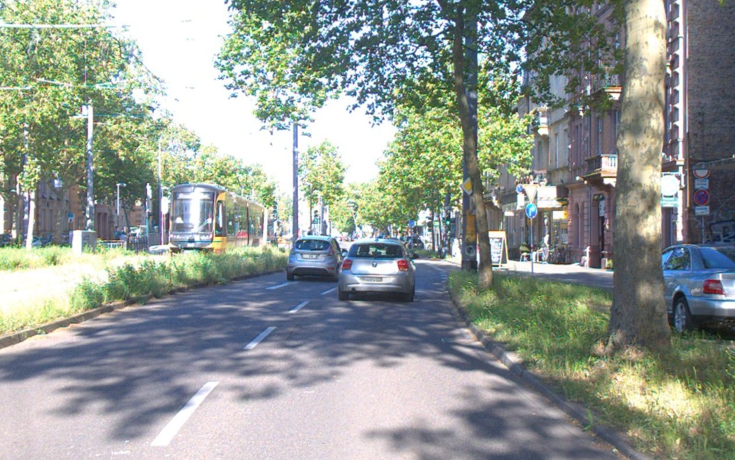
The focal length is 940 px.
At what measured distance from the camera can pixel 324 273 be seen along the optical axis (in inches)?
1186

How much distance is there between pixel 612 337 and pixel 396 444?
4.38m

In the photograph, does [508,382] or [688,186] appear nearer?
[508,382]

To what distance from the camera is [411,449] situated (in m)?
6.84

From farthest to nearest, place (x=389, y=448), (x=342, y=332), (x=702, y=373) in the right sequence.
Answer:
(x=342, y=332)
(x=702, y=373)
(x=389, y=448)

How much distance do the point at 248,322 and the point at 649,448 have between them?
10484 millimetres

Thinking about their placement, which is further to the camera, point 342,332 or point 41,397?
point 342,332

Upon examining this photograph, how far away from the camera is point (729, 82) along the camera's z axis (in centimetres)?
3659

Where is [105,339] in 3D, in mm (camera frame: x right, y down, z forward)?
(-3776, 1500, 13505)

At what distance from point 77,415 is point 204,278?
18070 mm

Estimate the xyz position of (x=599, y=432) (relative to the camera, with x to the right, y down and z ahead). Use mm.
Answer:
(1822, 1514, 7478)

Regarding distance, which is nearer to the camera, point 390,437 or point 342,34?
point 390,437

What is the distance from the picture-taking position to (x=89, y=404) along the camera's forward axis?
8456mm

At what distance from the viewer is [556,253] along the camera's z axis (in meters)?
55.6

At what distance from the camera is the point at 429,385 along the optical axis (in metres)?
9.75

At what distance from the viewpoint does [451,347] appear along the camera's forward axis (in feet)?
43.6

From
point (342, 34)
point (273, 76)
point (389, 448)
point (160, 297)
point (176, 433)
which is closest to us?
point (389, 448)

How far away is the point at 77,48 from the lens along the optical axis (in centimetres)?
3849

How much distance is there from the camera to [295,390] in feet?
30.8

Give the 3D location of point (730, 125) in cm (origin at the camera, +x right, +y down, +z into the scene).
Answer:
(1392, -381, 3658)

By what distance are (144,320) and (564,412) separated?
9.67 meters

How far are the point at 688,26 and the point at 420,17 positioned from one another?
15.9m

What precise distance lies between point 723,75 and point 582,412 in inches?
1245
